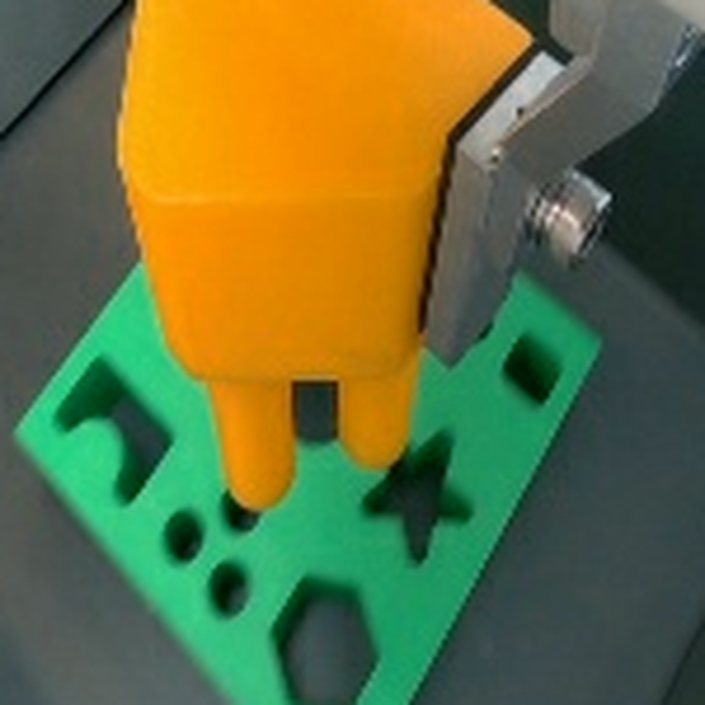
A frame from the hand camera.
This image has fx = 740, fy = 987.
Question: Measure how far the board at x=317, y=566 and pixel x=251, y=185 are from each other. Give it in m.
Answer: around 0.281m

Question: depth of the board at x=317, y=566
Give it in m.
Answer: around 0.372m

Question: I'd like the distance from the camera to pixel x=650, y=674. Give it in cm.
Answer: around 40.6cm

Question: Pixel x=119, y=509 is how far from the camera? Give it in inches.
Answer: around 14.9in

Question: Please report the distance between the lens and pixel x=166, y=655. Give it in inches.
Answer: around 16.0in

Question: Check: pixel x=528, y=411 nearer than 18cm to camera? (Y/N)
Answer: N

